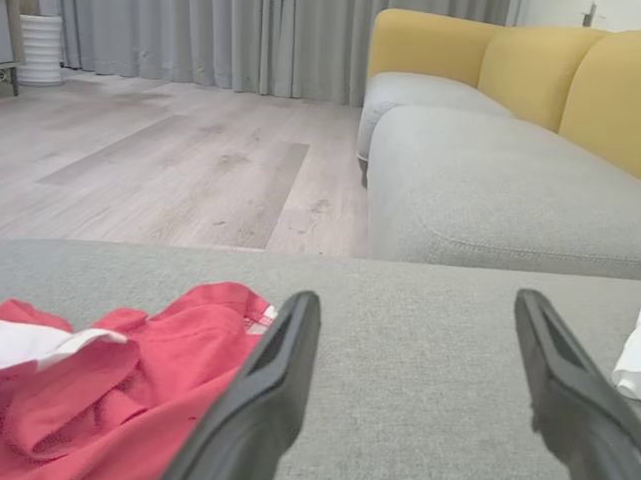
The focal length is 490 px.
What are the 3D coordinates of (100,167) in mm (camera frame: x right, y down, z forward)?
(-708, -233, 1773)

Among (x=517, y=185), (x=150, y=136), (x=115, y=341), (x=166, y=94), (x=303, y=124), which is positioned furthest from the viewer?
(x=166, y=94)

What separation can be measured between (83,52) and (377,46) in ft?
6.740

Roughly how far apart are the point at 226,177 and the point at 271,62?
2.001 metres

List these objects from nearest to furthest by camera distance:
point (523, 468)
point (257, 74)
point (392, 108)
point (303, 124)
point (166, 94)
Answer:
point (523, 468), point (392, 108), point (303, 124), point (166, 94), point (257, 74)

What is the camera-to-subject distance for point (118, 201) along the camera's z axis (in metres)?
1.517

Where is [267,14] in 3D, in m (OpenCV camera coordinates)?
(-0.334, -1.488, 3.426)

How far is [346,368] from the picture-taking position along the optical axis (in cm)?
27.5

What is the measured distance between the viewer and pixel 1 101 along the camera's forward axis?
2.542 meters

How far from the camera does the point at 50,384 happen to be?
21.6 cm

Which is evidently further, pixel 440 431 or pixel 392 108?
pixel 392 108

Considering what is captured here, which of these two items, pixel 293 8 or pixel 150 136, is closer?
pixel 150 136

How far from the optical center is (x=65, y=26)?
11.568ft

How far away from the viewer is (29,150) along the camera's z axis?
6.167ft

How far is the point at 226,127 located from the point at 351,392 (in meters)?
2.376

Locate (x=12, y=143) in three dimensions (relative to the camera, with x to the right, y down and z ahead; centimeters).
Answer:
(-107.1, -33.6, 194.7)

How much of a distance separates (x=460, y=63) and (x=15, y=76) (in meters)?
2.201

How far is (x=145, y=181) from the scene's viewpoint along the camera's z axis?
1.685 metres

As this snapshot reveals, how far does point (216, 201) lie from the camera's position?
156.8 cm

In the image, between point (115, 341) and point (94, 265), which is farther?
point (94, 265)

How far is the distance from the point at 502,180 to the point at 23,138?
1869mm

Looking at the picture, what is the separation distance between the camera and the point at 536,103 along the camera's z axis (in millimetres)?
1691

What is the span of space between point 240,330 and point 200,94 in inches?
125.94
